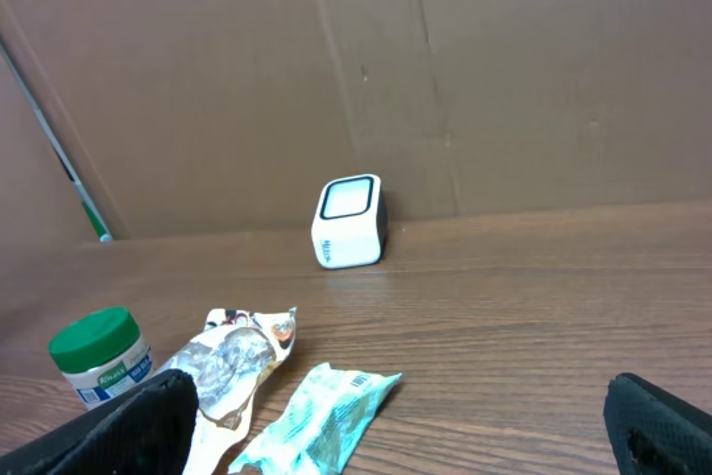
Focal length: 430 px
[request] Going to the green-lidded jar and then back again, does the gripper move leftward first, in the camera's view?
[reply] yes
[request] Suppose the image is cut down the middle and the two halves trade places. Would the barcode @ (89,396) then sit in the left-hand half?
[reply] no
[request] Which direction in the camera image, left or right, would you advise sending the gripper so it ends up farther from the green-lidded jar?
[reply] right
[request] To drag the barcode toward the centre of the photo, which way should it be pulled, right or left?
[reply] right
